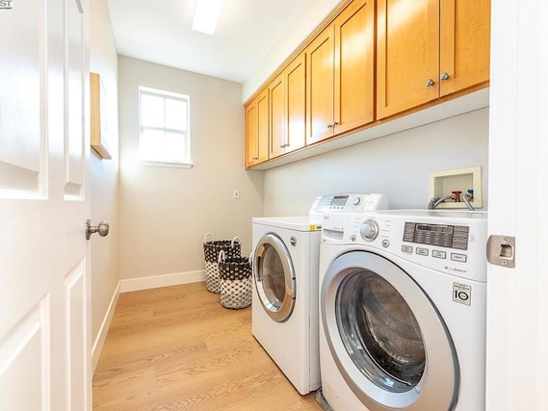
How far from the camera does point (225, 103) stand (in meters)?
2.93

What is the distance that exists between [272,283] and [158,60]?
2.58 meters

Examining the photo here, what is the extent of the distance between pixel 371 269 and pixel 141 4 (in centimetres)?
241

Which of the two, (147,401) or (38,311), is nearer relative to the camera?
(38,311)

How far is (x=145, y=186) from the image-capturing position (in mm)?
2570

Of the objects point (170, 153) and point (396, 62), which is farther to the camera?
point (170, 153)

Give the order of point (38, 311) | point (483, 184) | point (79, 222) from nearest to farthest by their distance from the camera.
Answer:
point (38, 311), point (79, 222), point (483, 184)

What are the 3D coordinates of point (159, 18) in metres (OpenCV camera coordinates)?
(-0.95, -1.54, 1.90)

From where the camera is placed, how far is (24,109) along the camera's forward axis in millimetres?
369

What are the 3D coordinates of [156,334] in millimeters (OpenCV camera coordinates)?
(-882, 964, 1726)

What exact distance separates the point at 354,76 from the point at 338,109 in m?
0.20

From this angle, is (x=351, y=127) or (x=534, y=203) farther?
(x=351, y=127)

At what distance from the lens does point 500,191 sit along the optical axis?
1.70 ft

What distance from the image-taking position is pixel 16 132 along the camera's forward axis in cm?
34

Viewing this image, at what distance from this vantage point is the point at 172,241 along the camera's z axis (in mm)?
2709

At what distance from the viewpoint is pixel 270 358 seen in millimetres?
1506

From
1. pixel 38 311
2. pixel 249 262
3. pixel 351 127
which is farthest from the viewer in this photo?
pixel 249 262

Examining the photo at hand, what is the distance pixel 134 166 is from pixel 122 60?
1.10m

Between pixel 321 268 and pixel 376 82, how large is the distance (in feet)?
3.36

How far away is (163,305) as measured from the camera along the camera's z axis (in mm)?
2192

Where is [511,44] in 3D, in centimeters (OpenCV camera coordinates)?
(48, -32, 50)

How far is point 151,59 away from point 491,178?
9.95 feet

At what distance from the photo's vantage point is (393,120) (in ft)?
4.21
